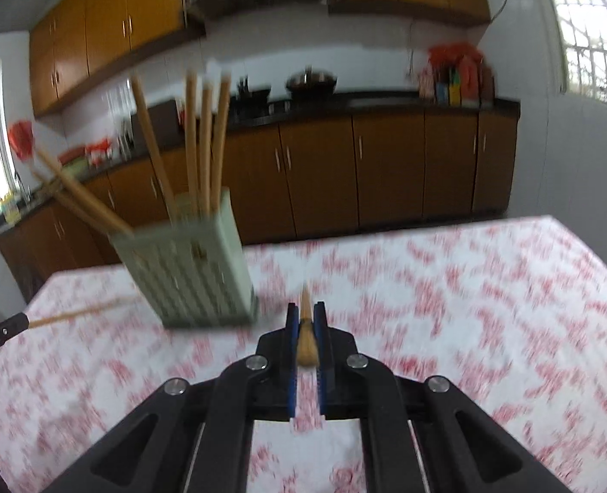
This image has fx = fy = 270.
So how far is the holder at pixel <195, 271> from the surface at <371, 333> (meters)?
About 0.193 meters
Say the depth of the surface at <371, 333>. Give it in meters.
About 0.264 meters
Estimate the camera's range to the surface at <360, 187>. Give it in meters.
About 1.437 meters
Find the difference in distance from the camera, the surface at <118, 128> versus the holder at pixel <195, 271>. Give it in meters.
About 1.329 meters
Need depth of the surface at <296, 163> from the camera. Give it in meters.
About 1.356 meters
